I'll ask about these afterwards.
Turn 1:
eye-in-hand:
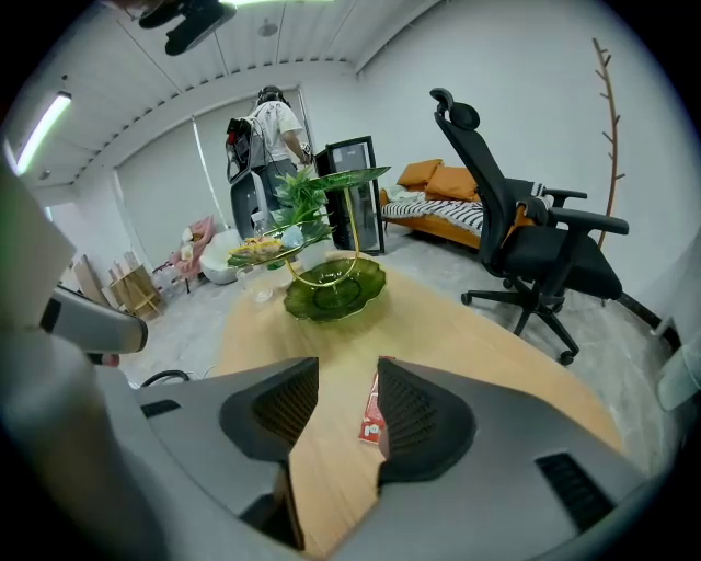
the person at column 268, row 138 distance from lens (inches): 33
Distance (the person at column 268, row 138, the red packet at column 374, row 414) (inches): 55
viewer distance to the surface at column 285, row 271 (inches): 19
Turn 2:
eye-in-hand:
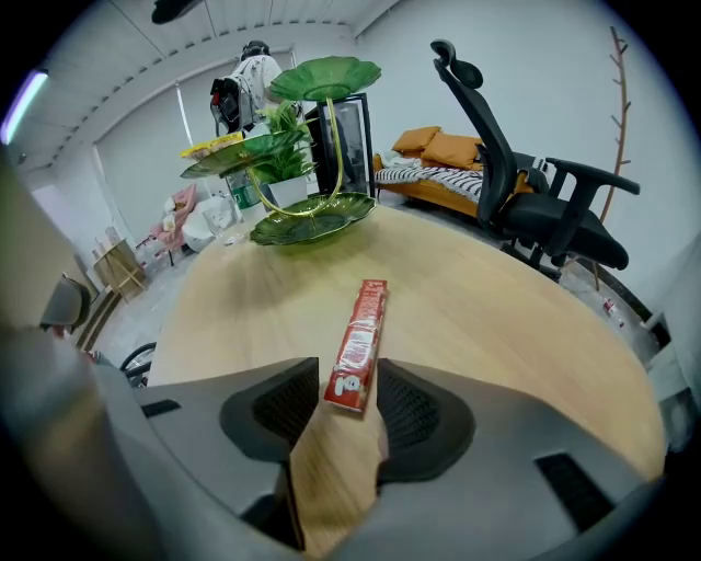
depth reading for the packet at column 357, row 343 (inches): 5
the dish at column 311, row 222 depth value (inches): 13
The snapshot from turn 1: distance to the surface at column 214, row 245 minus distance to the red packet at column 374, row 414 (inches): 68
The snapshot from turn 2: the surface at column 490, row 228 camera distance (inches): 21
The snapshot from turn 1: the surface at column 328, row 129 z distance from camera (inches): 83
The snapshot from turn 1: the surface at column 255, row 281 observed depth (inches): 17
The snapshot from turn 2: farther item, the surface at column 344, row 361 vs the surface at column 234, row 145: surface at column 234, row 145
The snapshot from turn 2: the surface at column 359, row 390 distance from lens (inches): 4
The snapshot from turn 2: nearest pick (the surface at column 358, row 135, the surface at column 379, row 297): surface at column 379, row 297
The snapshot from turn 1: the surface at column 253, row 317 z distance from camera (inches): 16
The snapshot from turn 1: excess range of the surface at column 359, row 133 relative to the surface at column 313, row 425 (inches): 82
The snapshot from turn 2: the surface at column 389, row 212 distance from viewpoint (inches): 14
